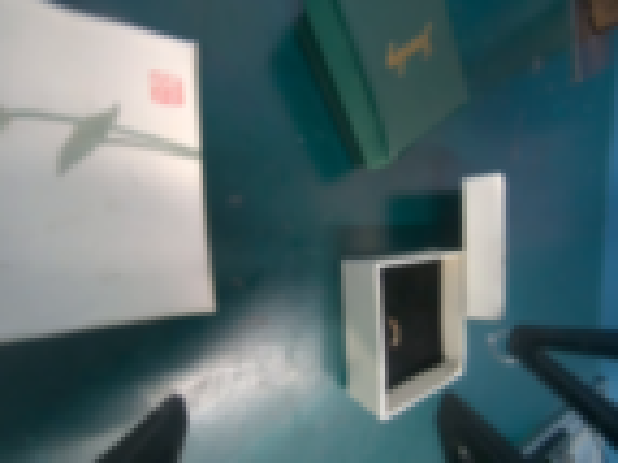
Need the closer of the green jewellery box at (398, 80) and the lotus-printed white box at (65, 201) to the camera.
lotus-printed white box
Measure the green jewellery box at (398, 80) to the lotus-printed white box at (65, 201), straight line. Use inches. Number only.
5.8
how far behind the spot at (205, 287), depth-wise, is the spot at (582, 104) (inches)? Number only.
10.4
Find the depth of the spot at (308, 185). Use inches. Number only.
6.0
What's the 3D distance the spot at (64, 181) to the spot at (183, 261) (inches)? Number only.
1.5
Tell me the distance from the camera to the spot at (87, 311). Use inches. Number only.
3.0
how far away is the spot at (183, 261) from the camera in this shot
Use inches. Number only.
3.5
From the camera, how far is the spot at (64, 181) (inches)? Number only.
2.9
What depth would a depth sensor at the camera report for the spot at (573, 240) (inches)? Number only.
14.2
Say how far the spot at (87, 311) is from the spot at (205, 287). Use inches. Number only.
1.3
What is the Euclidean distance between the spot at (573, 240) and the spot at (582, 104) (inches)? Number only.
6.8
